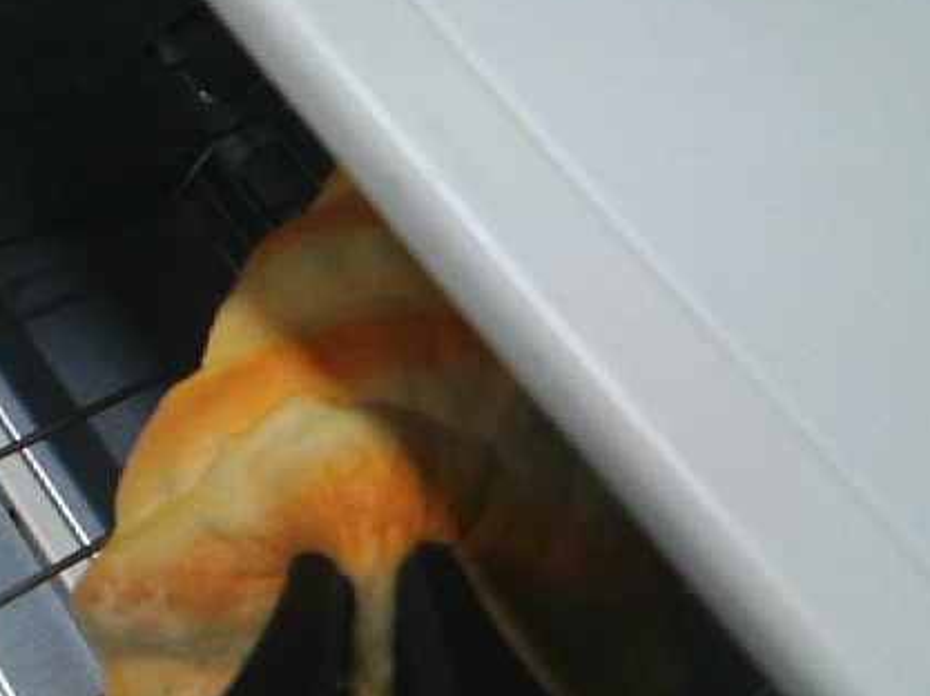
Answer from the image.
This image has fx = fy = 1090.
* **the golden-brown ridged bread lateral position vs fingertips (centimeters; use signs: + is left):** 0.4
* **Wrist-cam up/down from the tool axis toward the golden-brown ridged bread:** up
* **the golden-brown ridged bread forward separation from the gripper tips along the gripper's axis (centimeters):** 1.0
